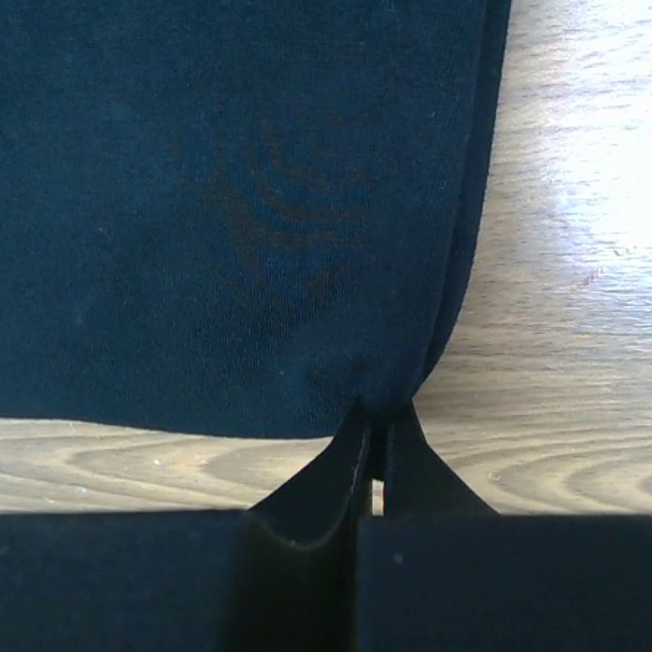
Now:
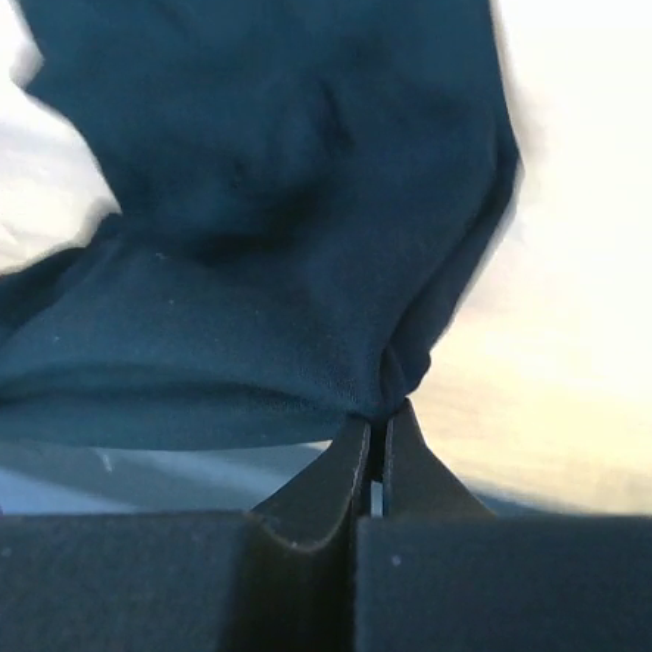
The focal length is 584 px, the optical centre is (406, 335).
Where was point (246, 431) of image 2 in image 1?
moved
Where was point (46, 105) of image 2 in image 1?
out of view
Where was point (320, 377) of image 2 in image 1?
moved
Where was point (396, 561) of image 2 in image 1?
on the gripper
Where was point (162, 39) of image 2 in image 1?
out of view
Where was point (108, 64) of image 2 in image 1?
out of view
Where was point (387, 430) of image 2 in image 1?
on the gripper
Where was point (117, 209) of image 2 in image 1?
out of view
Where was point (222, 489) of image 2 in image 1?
out of view
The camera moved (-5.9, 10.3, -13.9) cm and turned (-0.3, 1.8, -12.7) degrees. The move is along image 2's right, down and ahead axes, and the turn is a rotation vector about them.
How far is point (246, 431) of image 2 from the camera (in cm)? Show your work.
Match in image 1: it moved, so can't triangulate
Estimated depth ≈ 15.7 cm
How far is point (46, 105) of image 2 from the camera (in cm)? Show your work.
Match in image 1: out of view, so can't triangulate
Estimated depth ≈ 31.8 cm
